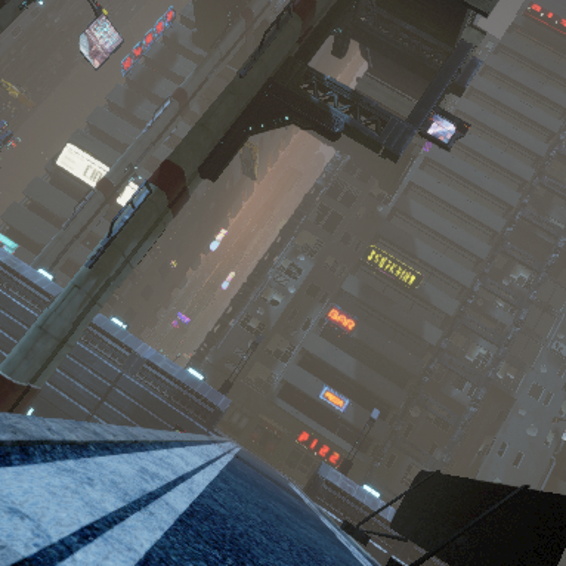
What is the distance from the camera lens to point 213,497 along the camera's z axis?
4.40 m

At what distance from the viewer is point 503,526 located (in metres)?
9.10

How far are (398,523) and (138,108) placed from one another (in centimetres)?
4362

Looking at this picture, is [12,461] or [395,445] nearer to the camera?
[12,461]

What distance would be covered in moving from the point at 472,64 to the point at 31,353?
22.6 m

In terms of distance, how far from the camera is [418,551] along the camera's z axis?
25.4 meters

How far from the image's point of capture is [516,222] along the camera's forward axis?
144 feet

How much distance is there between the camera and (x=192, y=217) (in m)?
48.8

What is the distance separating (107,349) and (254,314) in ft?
48.6

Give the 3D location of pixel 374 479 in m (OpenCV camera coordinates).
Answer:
(7.14, 15.48, 35.92)

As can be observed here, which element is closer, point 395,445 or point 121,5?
point 395,445

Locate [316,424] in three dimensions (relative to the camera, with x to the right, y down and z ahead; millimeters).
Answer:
(2603, 11110, 35852)

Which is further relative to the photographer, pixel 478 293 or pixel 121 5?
pixel 121 5

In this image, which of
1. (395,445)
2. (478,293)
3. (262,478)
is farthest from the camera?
(478,293)

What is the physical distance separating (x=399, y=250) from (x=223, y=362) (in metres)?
17.8

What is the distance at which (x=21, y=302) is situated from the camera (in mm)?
28098

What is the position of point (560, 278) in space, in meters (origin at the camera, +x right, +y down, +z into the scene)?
(26.57, -0.19, 46.42)

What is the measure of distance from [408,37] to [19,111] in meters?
51.3

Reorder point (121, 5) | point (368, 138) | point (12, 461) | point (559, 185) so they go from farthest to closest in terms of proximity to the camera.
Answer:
point (121, 5) > point (559, 185) > point (368, 138) > point (12, 461)

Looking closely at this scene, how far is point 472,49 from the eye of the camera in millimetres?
23201

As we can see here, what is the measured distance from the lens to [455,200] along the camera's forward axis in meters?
43.1

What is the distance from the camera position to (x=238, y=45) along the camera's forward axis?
1578 inches

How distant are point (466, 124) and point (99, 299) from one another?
1620cm
